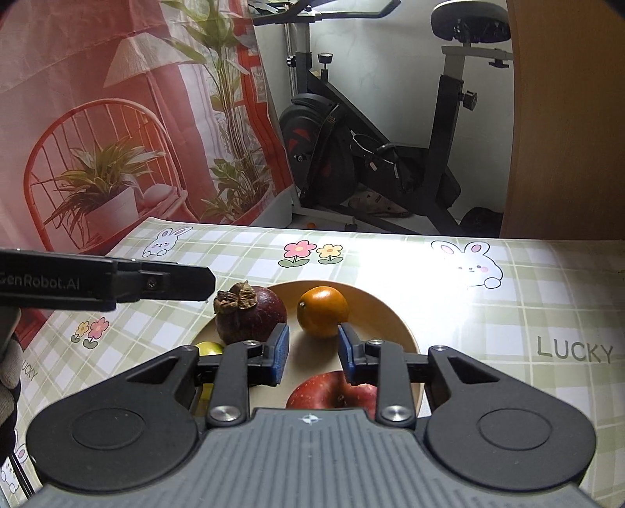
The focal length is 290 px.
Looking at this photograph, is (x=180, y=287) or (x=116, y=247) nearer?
(x=180, y=287)

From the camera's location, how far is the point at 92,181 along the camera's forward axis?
52.7 centimetres

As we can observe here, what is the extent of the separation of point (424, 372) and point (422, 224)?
1.107 m

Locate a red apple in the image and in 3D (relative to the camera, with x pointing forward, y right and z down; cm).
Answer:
(332,393), at (14.7, 1.2, 7.3)

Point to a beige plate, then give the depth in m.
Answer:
(398, 328), 0.211 m

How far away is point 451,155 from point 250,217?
2.670ft

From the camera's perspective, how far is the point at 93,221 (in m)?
0.552

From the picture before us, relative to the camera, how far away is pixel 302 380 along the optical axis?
0.217 m

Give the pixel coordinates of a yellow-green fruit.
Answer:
(208, 347)

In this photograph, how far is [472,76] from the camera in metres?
0.755

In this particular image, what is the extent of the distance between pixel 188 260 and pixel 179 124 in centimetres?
49.0

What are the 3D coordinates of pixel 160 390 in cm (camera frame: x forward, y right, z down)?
(6.0, -3.7, 3.3)

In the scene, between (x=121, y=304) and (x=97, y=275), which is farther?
(x=121, y=304)

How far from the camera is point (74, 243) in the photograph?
1.734ft

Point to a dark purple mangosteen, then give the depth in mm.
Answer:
[252,317], 218 mm

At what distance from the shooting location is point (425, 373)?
0.085 m

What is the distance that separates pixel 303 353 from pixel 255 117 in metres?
0.964

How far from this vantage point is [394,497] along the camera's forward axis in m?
0.033

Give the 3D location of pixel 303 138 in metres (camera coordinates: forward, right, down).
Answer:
(1.131, -0.029, -0.495)

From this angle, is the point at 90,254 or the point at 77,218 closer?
the point at 77,218

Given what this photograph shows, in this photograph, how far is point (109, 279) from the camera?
0.279ft
